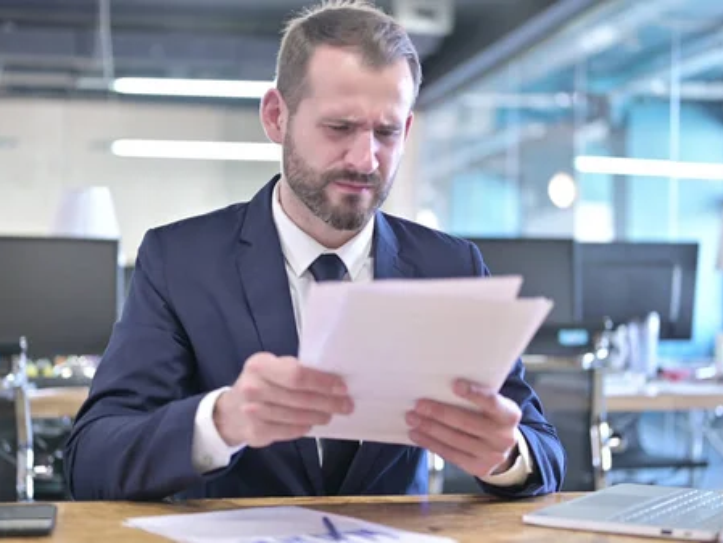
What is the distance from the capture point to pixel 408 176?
45.6 ft

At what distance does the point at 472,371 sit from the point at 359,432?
0.73 ft

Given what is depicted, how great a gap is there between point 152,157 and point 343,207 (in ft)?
38.7

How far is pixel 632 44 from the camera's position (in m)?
8.15

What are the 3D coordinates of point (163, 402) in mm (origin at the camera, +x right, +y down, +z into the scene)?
(-297, 196, 1785)

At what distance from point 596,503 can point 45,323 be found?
2905 millimetres

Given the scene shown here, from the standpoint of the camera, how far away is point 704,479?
20.9ft

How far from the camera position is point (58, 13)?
436 inches

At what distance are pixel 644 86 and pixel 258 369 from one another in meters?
7.13

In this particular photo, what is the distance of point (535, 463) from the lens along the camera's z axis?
68.2 inches

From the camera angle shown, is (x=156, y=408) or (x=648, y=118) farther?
(x=648, y=118)

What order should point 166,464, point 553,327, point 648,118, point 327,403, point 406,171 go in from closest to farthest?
1. point 327,403
2. point 166,464
3. point 553,327
4. point 648,118
5. point 406,171

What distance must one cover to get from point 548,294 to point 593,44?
4.61 m

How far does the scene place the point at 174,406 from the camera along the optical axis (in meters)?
1.60

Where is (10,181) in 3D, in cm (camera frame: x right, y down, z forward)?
(-378, -97, 1282)

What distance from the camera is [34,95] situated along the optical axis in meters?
13.0

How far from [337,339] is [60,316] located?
3.11m

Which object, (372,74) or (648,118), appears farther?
(648,118)

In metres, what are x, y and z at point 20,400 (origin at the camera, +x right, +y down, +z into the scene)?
(-0.86, 0.32, 2.98)

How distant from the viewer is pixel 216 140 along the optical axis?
44.2 feet

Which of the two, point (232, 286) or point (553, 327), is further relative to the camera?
point (553, 327)

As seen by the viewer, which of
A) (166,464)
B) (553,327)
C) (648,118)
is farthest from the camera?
(648,118)

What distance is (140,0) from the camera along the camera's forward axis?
1081 cm
